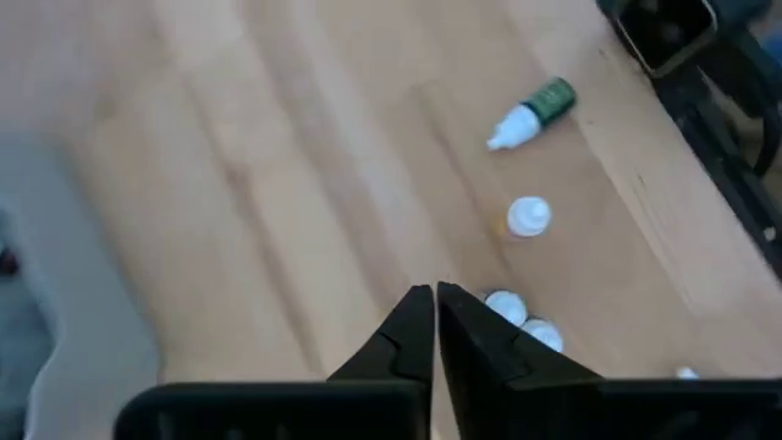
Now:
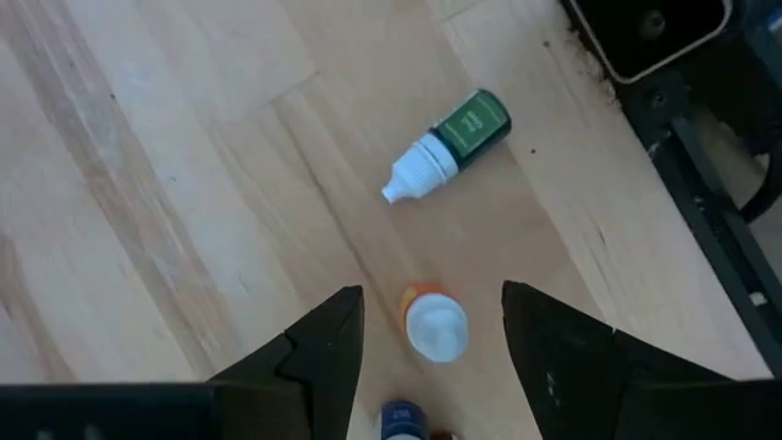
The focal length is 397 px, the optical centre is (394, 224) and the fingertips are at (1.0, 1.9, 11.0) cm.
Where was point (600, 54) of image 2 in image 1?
[639, 56]
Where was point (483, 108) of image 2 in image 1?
[559, 88]
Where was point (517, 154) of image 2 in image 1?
[579, 124]
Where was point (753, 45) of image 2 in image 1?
[739, 45]
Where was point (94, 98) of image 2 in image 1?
[306, 87]
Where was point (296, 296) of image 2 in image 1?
[424, 211]
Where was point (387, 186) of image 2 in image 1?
[492, 138]
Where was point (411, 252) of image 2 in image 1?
[505, 184]
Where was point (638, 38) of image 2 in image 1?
[662, 43]
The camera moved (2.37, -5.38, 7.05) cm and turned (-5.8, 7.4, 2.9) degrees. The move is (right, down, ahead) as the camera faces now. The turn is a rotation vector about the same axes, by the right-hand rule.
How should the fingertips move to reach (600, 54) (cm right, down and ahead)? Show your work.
Same point in image 1: (639, 56)
Lens distortion: small
Corrected for the turn = (639, 56) rotated by (5.8, -7.4, -2.9) degrees = (574, 9)
Shift in y = 9 - 54 = -45 px
Pixels from centre = 9 - 224 = -215 px
Depth = (focal length * move down - pixels from centre * move ahead) / shift = (397 * (-5.38) - (-215) * 7.05) / (-45) = (-2135.86 - (-1515.75)) / (-45) = -620.11 / (-45) = 13.8 cm
Right of the camera ~ 7.3 cm
Down from the camera ~ -6.0 cm
Offset = (right, down, depth) - fingertips = (7.3, -6.0, 13.8) - (1.0, 1.9, 11.0) = (6.3, -7.9, 2.8) cm
Is that point where the fingertips would close? no
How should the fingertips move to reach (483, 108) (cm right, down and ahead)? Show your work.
Same point in image 1: (559, 88)
Lens distortion: small
Corrected for the turn = (559, 88) rotated by (5.8, -7.4, -2.9) degrees = (499, 41)
Shift in y = 41 - 108 = -67 px
Pixels from centre = 41 - 224 = -183 px
Depth = (focal length * move down - pixels from centre * move ahead) / shift = (397 * (-5.38) - (-183) * 7.05) / (-67) = (-2135.86 - (-1290.15)) / (-67) = -845.71 / (-67) = 12.6 cm
Right of the camera = (x - centre x) * depth / focal length = (483 - 394) * 12.6 / 397 = 2.8 cm
Down from the camera = (y - centre y) * depth / focal length = (108 - 224) * 12.6 / 397 = -3.7 cm
Offset = (right, down, depth) - fingertips = (2.8, -3.7, 12.6) - (1.0, 1.9, 11.0) = (1.8, -5.6, 1.6) cm
Is that point where the fingertips would close? no
